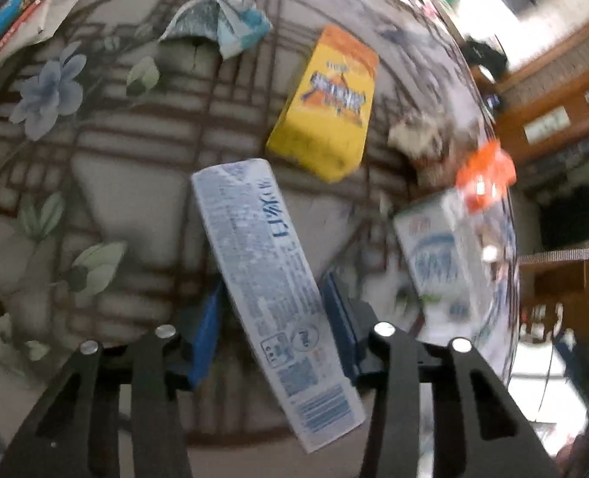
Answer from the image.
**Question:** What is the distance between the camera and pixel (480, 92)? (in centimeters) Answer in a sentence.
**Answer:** Pixel (480, 92) appears at a camera distance of 180.5 cm.

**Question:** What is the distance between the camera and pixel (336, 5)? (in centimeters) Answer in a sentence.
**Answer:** Pixel (336, 5) appears at a camera distance of 25.3 cm.

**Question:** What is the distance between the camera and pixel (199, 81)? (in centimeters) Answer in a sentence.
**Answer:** Pixel (199, 81) appears at a camera distance of 16.2 cm.

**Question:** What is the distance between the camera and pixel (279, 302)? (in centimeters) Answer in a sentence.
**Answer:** Pixel (279, 302) appears at a camera distance of 11.0 cm.

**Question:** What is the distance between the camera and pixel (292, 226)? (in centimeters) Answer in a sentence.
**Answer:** Pixel (292, 226) appears at a camera distance of 11.7 cm.

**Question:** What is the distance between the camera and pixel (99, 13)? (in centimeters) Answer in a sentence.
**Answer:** Pixel (99, 13) appears at a camera distance of 12.8 cm.

